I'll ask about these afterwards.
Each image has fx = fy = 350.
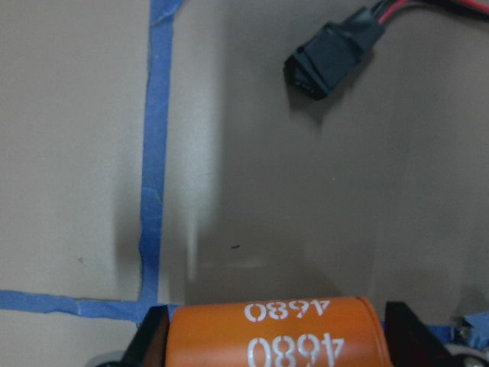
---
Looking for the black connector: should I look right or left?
right
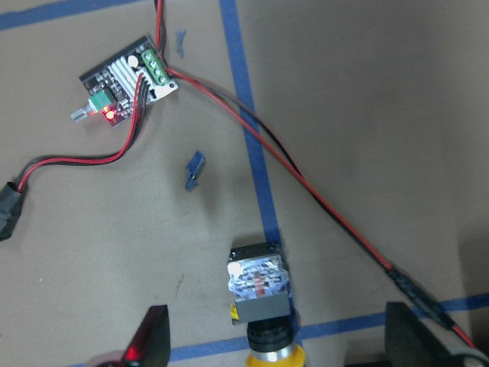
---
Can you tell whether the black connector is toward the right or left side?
left
